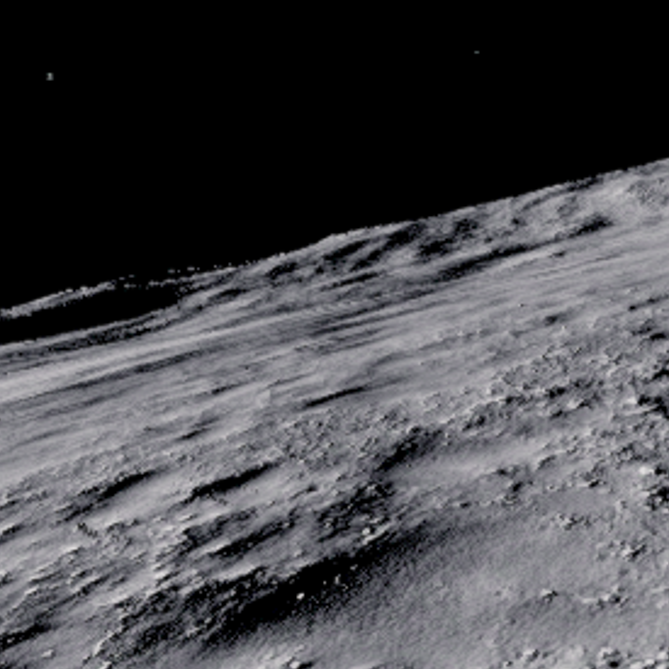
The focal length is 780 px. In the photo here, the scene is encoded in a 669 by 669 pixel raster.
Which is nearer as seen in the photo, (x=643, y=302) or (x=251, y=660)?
(x=251, y=660)

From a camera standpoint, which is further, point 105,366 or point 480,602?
point 105,366

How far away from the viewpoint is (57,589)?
3.87 m

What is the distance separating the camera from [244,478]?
17.1 ft

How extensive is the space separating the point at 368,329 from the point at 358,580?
1050 cm

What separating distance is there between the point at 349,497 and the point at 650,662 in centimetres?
210

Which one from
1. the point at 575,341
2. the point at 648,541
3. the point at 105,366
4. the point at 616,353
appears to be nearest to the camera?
the point at 648,541

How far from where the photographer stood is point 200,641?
3.05 metres

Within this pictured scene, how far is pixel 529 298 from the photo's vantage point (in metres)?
12.7

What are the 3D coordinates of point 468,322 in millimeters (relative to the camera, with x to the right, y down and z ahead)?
(1812, -222, 11163)

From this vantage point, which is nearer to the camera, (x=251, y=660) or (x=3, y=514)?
(x=251, y=660)

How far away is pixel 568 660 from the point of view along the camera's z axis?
249cm

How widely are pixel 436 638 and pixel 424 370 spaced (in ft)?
16.6

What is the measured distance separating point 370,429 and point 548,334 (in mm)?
3267

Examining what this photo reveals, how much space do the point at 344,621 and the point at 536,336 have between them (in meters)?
5.83

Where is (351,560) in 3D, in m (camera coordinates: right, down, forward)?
(0.05, 0.94, 3.48)

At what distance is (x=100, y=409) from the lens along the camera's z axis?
420 inches

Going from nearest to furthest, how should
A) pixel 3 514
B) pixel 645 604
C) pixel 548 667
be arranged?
1. pixel 548 667
2. pixel 645 604
3. pixel 3 514

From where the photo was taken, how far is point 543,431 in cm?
479

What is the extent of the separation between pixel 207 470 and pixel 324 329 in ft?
35.0

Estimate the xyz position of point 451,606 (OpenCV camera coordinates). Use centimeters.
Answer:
(39, 94, 293)

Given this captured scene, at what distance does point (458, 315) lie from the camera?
12.6 m

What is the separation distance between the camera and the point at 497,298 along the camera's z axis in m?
14.2
